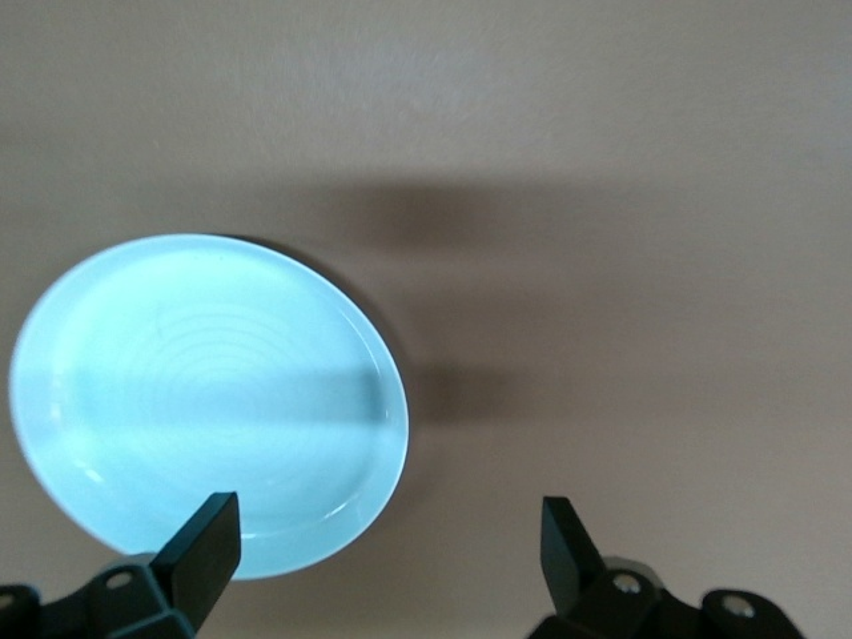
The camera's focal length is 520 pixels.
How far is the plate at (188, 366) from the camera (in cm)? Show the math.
Actual span ~ 19.1 cm
Edges: (12, 358), (407, 446)
Apparent span = sqrt((407 - 12)**2 + (446 - 358)**2) = 405 px
Depth = focal length * actual span / apparent span = 520 * 19.1 / 405 = 24.5 cm
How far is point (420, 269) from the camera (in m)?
0.245
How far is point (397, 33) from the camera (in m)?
0.213
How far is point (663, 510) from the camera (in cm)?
29.5
